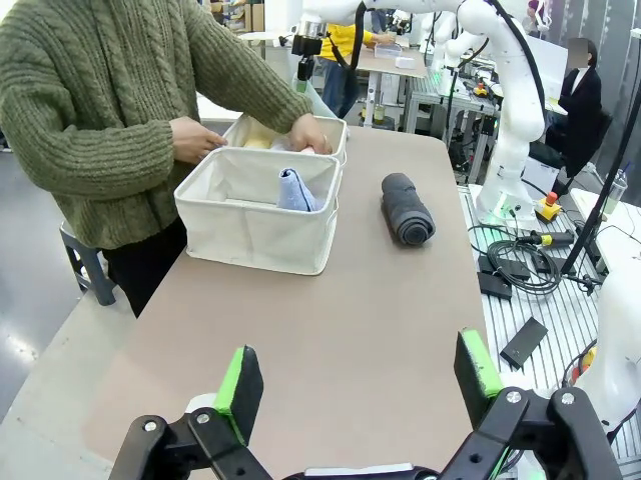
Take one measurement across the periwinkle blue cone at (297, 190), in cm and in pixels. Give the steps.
True size ≈ 6.5 cm
Edge pixels: (297, 171), (297, 210)
Apparent size = 210 - 171 = 39 px
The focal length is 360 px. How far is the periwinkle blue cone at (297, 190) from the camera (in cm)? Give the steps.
Depth = focal length × true size / apparent size = 360 × 6.5 / 39 = 60.0 cm
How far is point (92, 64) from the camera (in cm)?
47.5
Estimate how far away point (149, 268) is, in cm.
80.2
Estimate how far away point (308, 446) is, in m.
0.428
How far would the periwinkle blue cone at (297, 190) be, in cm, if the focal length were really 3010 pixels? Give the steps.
Depth = focal length × true size / apparent size = 3010 × 6.5 / 39 = 501.7 cm
